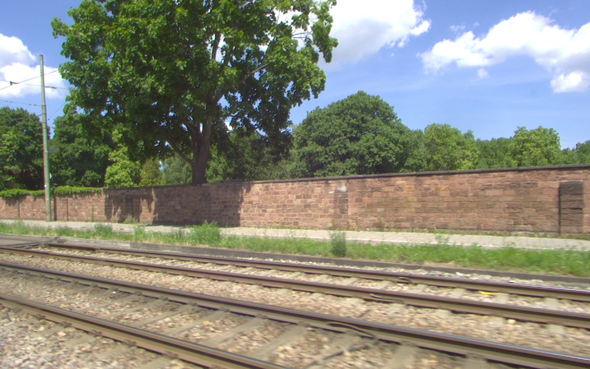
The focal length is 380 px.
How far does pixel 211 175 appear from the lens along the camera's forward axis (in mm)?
76308

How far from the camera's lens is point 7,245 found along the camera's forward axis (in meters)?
12.6

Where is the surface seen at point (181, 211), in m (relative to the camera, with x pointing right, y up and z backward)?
(-5.94, -1.36, -19.80)

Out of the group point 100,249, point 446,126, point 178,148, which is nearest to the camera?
point 100,249

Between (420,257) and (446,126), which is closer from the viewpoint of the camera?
(420,257)

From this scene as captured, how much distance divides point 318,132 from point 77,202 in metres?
37.3

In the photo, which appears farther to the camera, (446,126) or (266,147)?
(446,126)

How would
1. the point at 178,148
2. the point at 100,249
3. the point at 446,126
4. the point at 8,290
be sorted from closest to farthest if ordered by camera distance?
the point at 8,290 < the point at 100,249 < the point at 178,148 < the point at 446,126

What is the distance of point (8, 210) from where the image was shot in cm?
3017

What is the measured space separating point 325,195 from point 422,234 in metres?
4.08

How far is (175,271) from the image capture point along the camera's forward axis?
8.15 metres

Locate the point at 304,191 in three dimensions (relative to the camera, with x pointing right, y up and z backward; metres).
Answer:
(0.41, -0.30, -15.99)

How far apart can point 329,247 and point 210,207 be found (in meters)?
10.4

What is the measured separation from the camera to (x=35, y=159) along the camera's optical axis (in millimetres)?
75891

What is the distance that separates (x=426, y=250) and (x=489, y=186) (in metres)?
5.22

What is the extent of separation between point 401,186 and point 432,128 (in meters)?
61.3

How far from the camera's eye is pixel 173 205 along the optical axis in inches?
794

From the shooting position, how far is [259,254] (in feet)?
32.2

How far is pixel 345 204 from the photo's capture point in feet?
49.0

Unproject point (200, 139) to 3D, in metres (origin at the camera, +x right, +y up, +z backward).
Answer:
(-5.00, 2.29, -20.38)

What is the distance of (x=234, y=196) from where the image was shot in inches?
708

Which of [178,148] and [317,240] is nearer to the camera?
[317,240]

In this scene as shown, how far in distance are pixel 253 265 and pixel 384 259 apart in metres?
3.00
